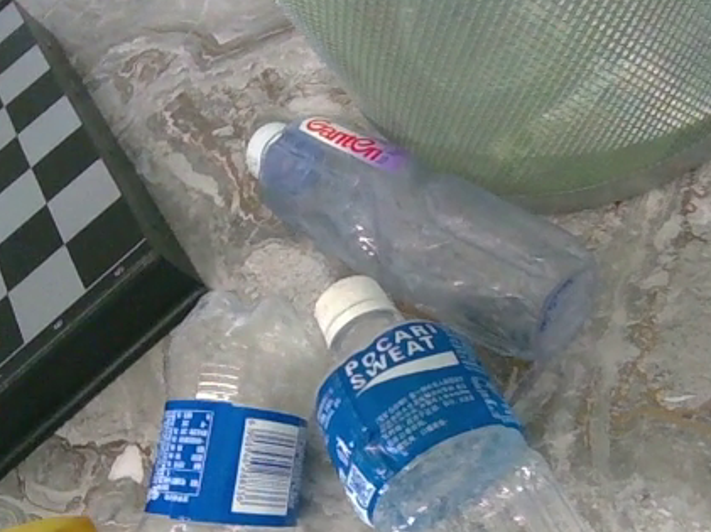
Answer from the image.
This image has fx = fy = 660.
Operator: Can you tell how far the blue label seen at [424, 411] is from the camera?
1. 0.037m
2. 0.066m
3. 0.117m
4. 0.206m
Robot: 4.
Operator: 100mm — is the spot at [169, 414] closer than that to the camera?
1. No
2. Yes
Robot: 1.
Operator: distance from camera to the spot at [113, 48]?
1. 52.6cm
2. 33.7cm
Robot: 1.
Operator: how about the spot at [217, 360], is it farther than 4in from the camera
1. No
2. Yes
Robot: 2.
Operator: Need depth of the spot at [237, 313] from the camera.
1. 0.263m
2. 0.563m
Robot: 1.
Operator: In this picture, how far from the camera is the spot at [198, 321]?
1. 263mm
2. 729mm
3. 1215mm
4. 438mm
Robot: 1.
